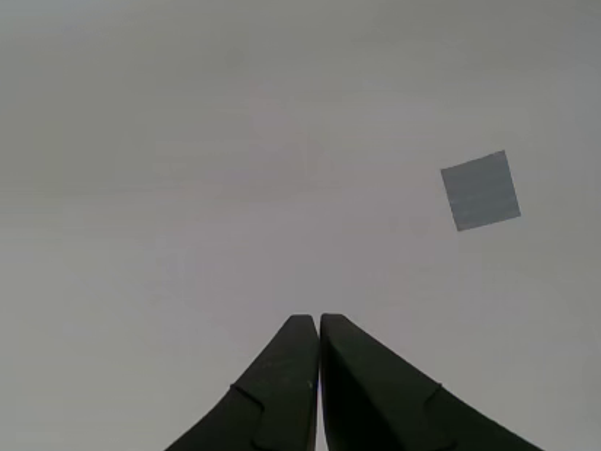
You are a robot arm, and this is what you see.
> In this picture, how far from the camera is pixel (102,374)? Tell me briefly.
8.3 in or so.
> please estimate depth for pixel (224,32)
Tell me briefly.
Pixel (224,32) sits about 8.4 in away.
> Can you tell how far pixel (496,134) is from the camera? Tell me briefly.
I'd estimate 8.3 in.
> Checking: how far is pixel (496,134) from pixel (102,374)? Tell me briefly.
I'd say 6.7 in.
